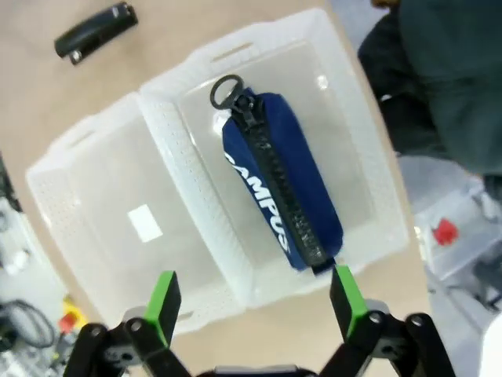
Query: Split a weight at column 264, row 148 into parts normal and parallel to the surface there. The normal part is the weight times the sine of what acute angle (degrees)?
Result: 90
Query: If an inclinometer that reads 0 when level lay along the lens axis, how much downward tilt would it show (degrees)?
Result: 77
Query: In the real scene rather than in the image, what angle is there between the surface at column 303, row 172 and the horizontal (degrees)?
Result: 47
